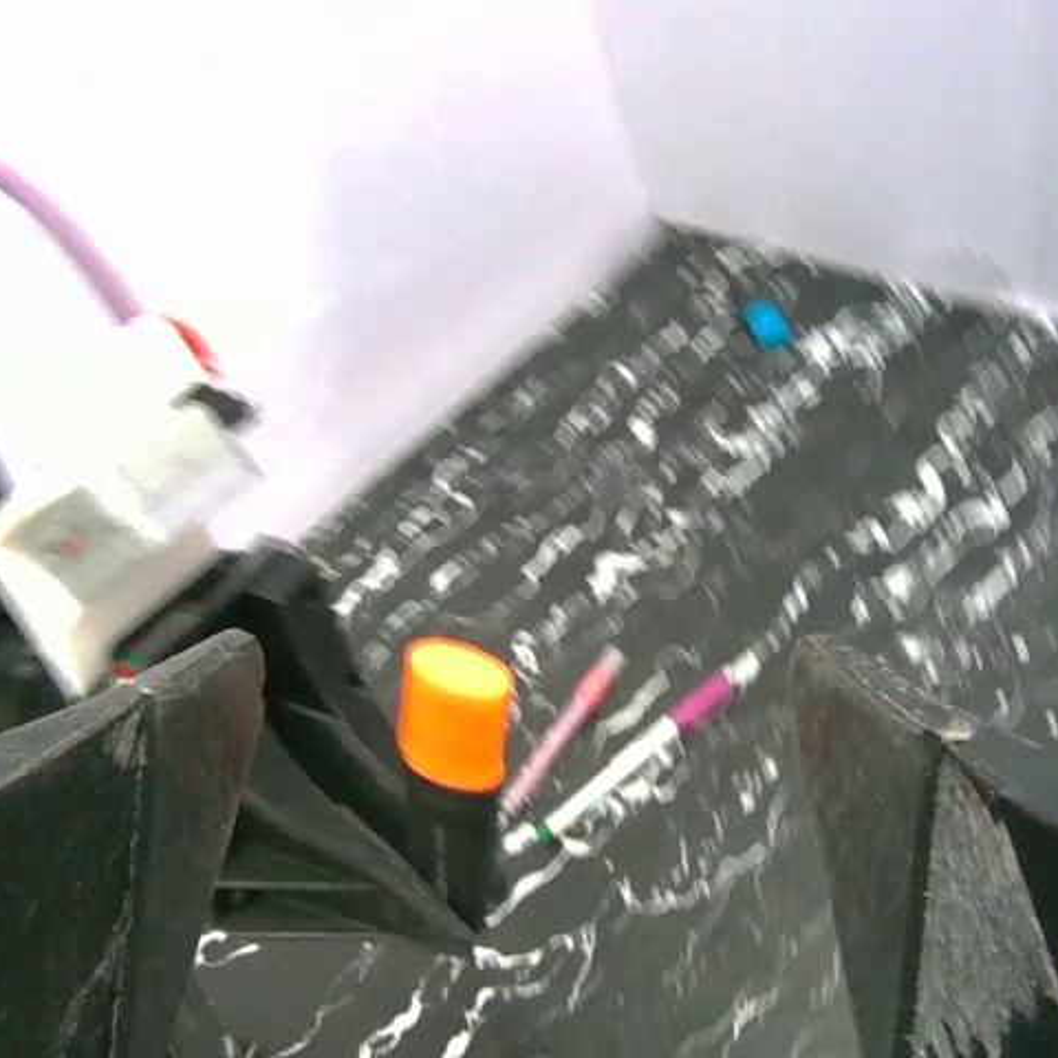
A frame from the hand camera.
If the slim pink pen at pixel (594,688) had to go to where the pink-purple pen at pixel (704,704) is, what would the move be in the camera's left/right, up/down and forward/back directions?
A: 63 mm right, 4 mm down, 31 mm back
B: 63 mm left, 4 mm down, 31 mm back
A
Does moving the bright orange cap at pixel (457,682) to where the pink-purple pen at pixel (704,704) is mean moving it farther from the camera or closer to the camera?
A: closer
B: farther
B
Is the bright orange cap at pixel (457,682) narrow enough for a parallel gripper with a 40 mm stroke?
A: Yes
B: No
A
For the pink-purple pen at pixel (704,704) to end up at the bright orange cap at pixel (457,682), does it shift right or left?
A: right
B: left
B
